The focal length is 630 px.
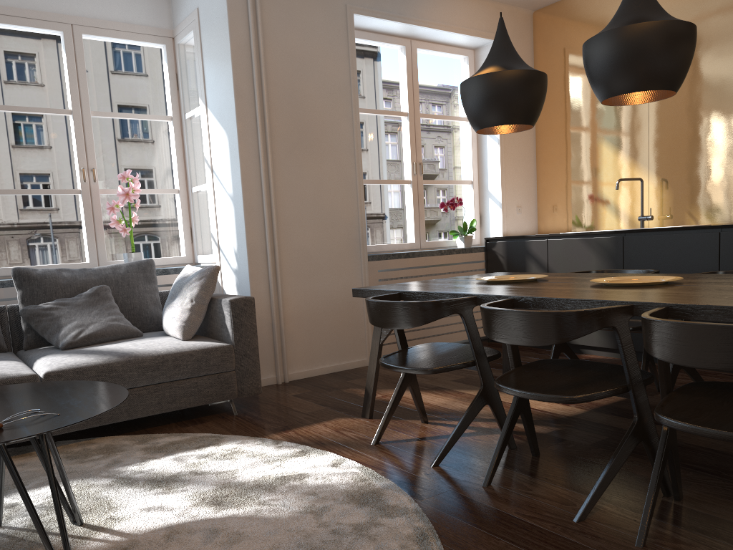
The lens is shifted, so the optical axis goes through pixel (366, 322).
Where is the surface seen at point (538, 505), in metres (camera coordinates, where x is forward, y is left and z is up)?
(2.13, -0.58, -0.62)

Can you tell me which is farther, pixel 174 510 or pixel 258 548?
pixel 174 510

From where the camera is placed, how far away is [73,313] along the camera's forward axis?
3.55 metres

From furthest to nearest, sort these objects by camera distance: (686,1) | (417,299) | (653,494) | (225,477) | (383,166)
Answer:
1. (383,166)
2. (686,1)
3. (417,299)
4. (225,477)
5. (653,494)

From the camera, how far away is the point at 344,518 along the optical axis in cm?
209

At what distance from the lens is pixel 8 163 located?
50.2 m

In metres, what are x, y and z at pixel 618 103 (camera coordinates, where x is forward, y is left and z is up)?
(2.64, -1.05, 0.91)

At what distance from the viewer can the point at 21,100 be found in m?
50.0

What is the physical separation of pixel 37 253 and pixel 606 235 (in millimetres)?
55075

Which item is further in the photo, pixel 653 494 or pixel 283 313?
pixel 283 313

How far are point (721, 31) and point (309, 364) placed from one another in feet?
11.7

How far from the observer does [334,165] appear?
4.42 m

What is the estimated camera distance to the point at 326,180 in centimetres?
439

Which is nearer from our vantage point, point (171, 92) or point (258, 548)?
point (258, 548)

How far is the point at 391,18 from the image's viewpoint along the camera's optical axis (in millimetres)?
4590

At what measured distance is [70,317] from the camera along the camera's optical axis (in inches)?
139

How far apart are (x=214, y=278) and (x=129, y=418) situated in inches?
35.1

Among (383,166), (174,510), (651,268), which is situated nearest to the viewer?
(174,510)

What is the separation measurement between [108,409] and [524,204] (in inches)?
176

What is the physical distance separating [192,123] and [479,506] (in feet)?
92.6

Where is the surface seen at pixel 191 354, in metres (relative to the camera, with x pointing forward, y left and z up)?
(3.32, 0.92, -0.17)

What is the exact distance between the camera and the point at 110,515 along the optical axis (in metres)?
2.23

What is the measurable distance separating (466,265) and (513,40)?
1963 millimetres
